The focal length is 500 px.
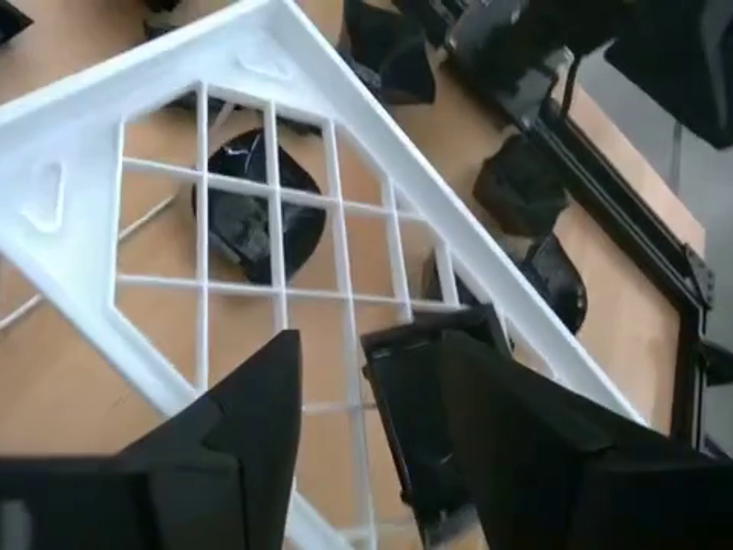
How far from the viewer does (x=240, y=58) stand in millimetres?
174

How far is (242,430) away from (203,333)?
0.078 metres

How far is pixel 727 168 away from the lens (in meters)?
3.568

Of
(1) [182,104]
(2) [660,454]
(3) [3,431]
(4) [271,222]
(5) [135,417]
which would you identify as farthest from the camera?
(1) [182,104]

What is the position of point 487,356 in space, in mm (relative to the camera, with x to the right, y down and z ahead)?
(21, 14, 90)

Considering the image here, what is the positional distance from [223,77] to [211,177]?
0.135 ft

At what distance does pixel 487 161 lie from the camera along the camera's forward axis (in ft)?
1.512

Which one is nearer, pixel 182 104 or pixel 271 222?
pixel 271 222

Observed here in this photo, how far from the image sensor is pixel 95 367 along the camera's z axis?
241 millimetres

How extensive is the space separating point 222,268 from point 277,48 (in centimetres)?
15.0

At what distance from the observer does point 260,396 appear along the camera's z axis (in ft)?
0.245

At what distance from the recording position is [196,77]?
16.0 cm

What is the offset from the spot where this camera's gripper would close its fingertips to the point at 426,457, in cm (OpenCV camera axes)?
(1.9, 3.8, 4.5)

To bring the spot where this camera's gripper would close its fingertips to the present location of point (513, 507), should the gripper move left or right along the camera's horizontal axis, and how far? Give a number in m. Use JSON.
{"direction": "right", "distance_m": 0.022}

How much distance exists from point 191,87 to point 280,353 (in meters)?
0.113

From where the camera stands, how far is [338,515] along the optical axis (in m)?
0.295

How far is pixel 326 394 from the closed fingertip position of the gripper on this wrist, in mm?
216

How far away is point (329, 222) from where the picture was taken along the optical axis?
361 mm

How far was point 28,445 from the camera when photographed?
214mm

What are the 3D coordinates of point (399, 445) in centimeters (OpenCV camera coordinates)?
(1.0, 5.2, 15.4)

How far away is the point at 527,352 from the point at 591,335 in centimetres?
32.5

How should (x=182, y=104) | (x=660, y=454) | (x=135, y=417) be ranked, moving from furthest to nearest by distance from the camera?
(x=182, y=104)
(x=135, y=417)
(x=660, y=454)

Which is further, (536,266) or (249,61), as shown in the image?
(536,266)

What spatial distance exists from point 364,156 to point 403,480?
0.121 m

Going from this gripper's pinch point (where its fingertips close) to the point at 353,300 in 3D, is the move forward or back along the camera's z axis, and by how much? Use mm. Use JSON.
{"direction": "forward", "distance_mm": 65}

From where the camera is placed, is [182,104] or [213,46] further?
[182,104]

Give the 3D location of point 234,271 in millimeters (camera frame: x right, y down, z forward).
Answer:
(-83, -2, 303)
